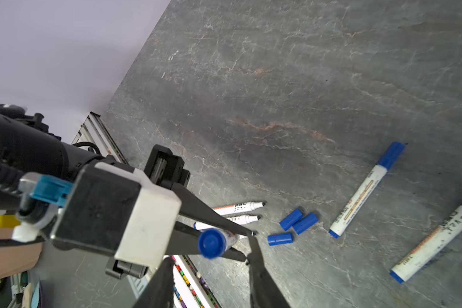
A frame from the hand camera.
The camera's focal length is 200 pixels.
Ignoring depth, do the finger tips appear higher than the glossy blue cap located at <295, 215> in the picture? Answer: No.
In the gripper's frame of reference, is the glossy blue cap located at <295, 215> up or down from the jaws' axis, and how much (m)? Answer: 0.116 m down.
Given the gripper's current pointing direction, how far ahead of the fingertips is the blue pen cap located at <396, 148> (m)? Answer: 0.160 m.
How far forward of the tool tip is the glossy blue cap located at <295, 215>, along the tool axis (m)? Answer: 0.157 m.
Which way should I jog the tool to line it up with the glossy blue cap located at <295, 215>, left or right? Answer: Right.
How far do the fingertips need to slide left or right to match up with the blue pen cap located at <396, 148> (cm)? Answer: 23.3 cm right.
